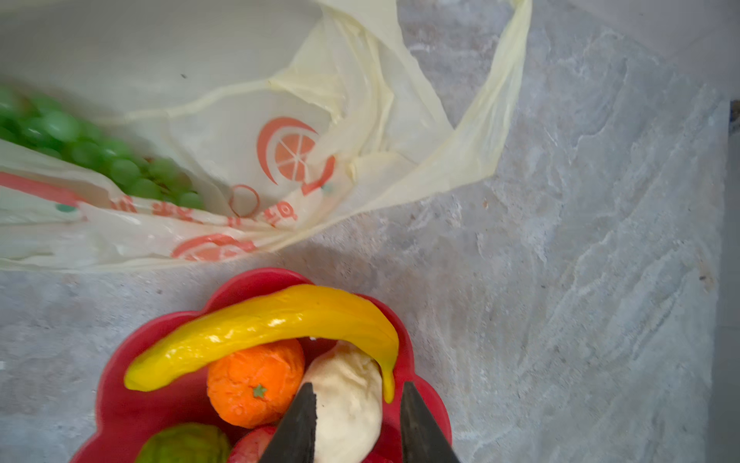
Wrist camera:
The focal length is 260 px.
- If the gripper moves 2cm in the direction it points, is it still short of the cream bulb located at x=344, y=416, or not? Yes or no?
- Yes.
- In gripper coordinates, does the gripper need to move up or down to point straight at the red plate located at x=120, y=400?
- Down.
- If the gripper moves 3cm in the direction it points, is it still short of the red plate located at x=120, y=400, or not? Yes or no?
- Yes.
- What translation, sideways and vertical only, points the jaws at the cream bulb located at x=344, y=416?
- Left: 1.1cm, down: 8.2cm.
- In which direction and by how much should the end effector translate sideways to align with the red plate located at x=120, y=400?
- Left: 15.9cm.
